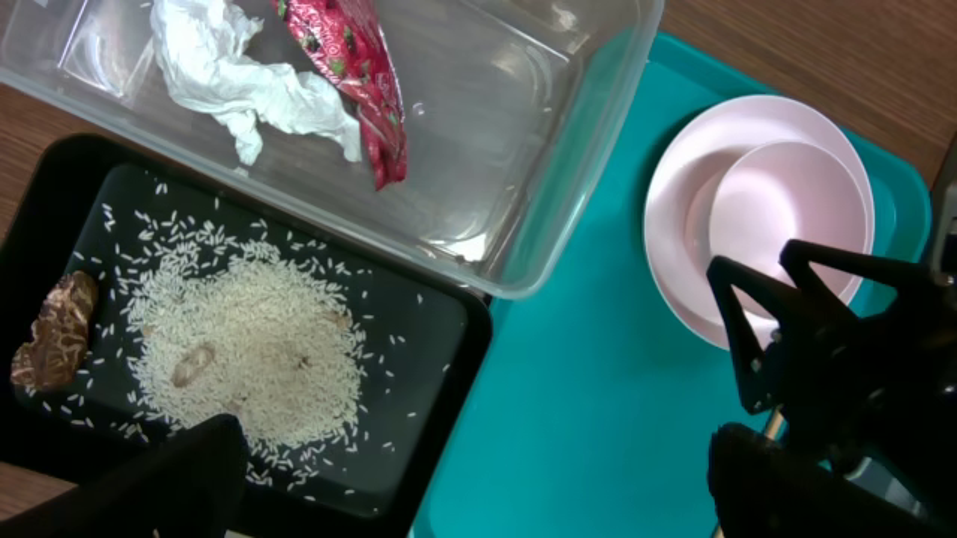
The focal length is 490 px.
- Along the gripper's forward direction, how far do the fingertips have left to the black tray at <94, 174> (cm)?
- Approx. 21.8 cm
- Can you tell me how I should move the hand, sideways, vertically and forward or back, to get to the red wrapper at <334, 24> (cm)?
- Left by 8.6 cm; up by 7.7 cm; forward by 24.5 cm
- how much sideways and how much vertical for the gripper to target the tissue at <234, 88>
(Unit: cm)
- Left by 13.9 cm; up by 4.5 cm
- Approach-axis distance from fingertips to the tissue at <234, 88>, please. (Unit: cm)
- Approx. 21.6 cm
